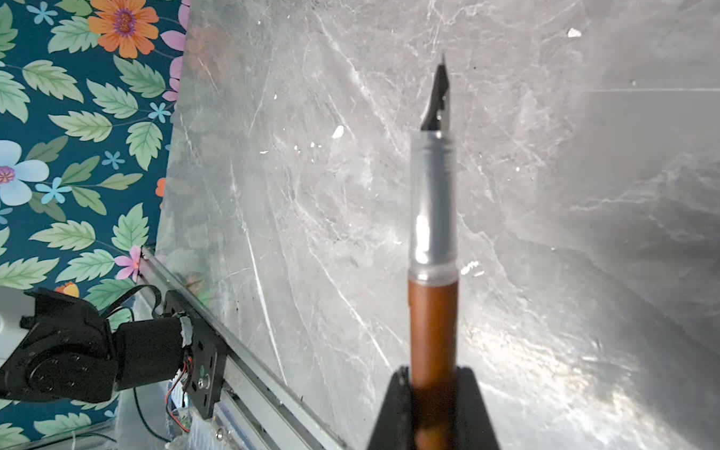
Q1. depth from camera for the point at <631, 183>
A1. Approx. 12.0 centimetres.

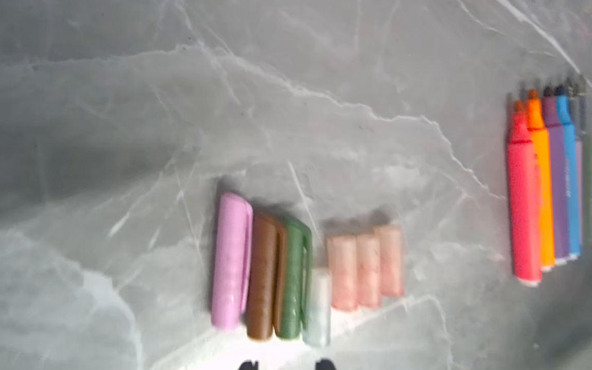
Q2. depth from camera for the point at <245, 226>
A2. Approx. 15.9 centimetres.

